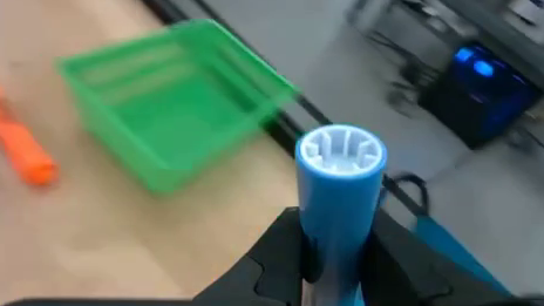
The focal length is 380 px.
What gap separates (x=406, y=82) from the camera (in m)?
2.33

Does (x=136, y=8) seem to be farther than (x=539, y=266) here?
No

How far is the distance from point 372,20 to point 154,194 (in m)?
2.78

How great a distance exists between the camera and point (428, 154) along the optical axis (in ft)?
6.32

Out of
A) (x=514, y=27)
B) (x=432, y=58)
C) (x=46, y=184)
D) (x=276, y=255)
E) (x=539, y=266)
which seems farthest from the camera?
(x=432, y=58)

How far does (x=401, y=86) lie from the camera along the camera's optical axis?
89.68 inches

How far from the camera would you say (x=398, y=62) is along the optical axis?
246.6 centimetres

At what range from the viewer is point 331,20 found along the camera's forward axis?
2.50 metres

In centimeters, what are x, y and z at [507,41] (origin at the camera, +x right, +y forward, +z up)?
(126.3, 196.7, 59.8)

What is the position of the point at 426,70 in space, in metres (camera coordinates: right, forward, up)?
(1.013, 2.438, 0.538)

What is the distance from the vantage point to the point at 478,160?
81.68 inches

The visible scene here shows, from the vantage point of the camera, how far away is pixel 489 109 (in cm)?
202.9

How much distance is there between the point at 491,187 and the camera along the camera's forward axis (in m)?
1.94

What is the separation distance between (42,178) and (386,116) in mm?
1921

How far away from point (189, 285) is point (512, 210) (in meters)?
2.09

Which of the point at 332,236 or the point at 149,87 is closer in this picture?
the point at 332,236

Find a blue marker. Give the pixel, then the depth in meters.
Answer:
[339, 208], 0.076 meters

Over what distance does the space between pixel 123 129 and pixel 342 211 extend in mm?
202
